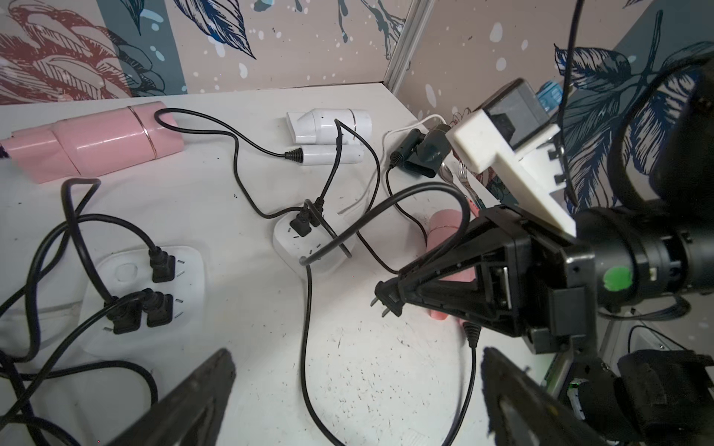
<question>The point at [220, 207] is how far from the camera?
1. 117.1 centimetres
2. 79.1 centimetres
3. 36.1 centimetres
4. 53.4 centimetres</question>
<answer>3. 36.1 centimetres</answer>
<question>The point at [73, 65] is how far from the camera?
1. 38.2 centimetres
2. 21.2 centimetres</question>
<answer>1. 38.2 centimetres</answer>
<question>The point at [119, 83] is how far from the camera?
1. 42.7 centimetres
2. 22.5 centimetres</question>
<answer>1. 42.7 centimetres</answer>
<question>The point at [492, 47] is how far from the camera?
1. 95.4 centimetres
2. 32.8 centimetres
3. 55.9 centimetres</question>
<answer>3. 55.9 centimetres</answer>
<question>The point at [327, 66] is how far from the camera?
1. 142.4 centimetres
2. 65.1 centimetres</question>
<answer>2. 65.1 centimetres</answer>
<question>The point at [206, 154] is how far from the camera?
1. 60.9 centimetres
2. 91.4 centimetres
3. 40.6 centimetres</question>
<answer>3. 40.6 centimetres</answer>
